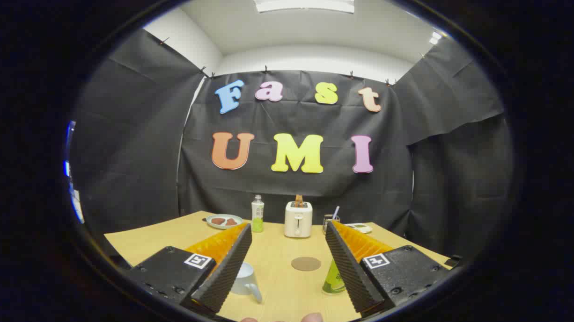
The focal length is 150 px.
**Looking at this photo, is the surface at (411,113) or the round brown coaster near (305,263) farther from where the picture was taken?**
surface at (411,113)

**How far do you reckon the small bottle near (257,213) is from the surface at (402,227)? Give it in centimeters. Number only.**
102.6

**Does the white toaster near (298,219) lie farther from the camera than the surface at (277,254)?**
yep

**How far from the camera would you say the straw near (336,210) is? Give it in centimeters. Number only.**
74.6

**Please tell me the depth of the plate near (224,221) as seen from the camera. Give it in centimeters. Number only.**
69.5

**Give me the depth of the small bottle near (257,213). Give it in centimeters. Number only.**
66.1

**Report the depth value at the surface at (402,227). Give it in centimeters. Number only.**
74.6

